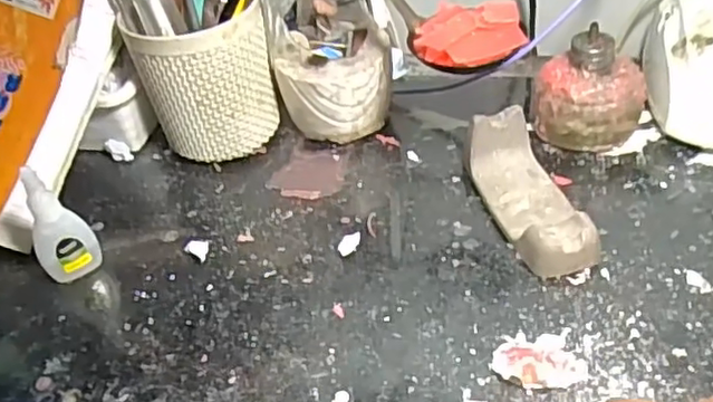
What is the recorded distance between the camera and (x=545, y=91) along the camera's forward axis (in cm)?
48.7

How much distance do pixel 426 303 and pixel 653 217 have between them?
0.158 metres

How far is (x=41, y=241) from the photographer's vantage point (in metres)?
0.442

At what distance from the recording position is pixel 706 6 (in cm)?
47.6

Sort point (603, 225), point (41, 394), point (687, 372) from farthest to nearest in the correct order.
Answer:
point (603, 225)
point (41, 394)
point (687, 372)

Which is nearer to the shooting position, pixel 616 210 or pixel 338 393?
pixel 338 393

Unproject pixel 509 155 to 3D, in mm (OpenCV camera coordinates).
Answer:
(106, -31, 486)

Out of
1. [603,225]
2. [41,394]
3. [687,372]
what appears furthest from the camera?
[603,225]

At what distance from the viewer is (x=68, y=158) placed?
0.495 meters

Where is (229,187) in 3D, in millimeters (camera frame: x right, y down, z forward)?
(-92, -10, 517)

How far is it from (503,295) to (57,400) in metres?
0.258

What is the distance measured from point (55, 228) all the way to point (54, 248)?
1.4 centimetres

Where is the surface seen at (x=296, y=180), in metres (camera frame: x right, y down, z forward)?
(-0.043, -0.015, 0.513)

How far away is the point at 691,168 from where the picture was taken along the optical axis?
0.477 m

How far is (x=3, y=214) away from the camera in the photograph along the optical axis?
1.588ft

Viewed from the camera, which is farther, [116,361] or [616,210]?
[616,210]

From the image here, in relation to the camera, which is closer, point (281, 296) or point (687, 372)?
point (687, 372)

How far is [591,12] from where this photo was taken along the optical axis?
0.591 metres

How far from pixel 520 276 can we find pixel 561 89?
140 mm

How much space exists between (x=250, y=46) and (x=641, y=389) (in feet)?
1.074

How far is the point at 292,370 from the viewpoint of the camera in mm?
391

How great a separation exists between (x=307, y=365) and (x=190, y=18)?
27.9cm

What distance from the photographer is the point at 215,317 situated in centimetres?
42.6
